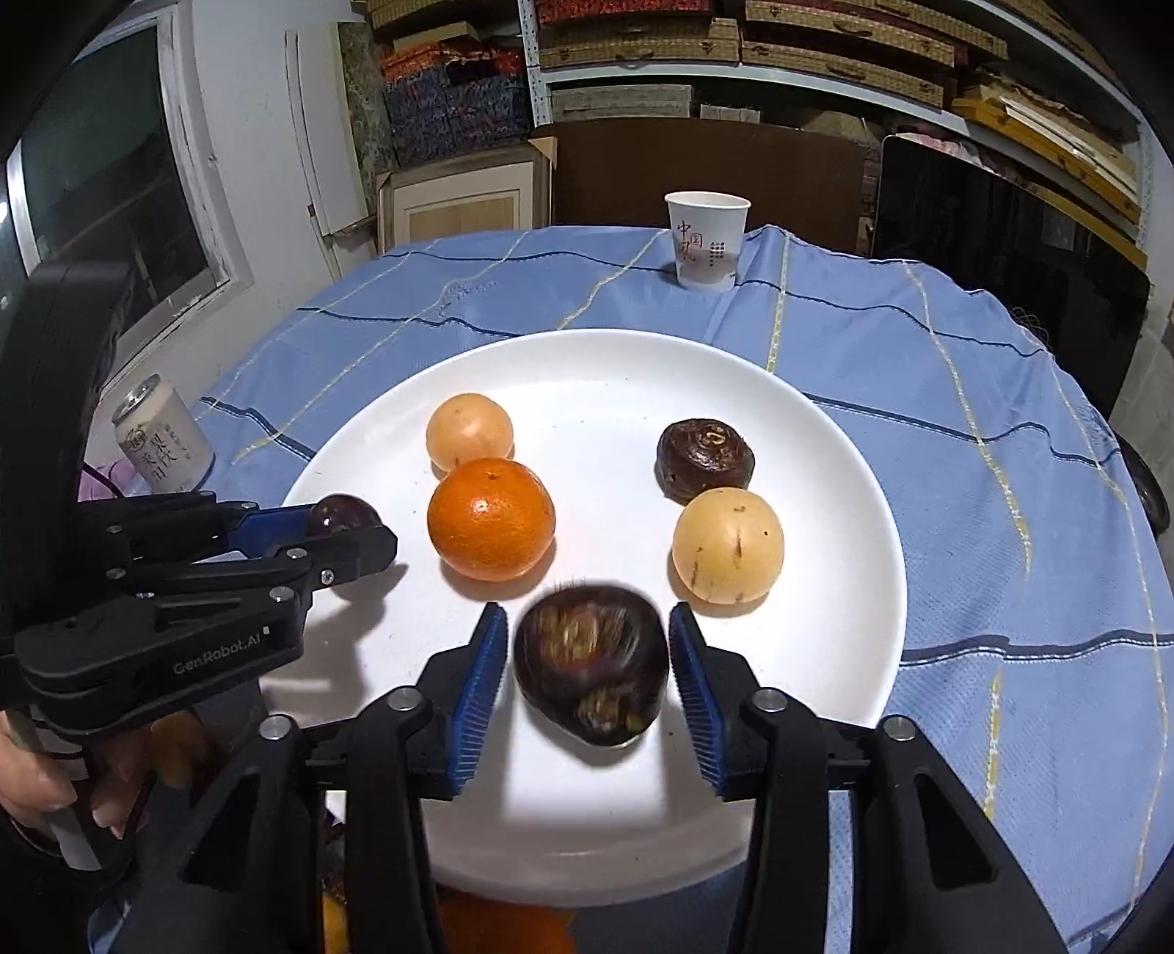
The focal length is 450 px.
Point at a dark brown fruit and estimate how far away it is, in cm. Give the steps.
Position in the image: (704, 459)
Opposite edges: (655, 470), (747, 445)
Size in the image = sqrt((747 - 655)**2 + (470 - 445)**2) = 95 px
True size ~ 4.2 cm
Distance from the camera = focal length * true size / size in the image = 450 * 4.2 / 95 = 19.9 cm
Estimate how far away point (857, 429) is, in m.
0.23
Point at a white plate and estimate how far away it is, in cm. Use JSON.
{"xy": [843, 456], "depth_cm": 17.2}
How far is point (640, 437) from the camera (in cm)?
22.4
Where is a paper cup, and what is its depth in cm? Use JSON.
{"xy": [706, 239], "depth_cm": 31.8}
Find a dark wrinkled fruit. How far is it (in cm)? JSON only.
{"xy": [591, 663], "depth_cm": 10.6}
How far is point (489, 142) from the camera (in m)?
1.07
